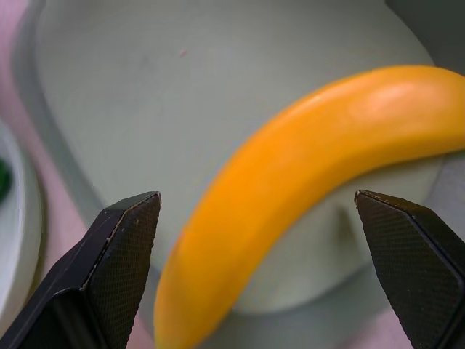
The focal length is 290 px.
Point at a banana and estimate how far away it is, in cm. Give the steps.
Pixel: (305, 175)
Edges: (159, 286), (453, 72)
Size in the image = sqrt((453 - 159)^2 + (286 - 72)^2) = 364 px
True size ≈ 12.9 cm
Depth = focal length * true size / size in the image = 290 * 12.9 / 364 = 10.3 cm
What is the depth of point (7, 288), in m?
0.14
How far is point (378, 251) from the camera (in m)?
0.09
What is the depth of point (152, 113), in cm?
15.9
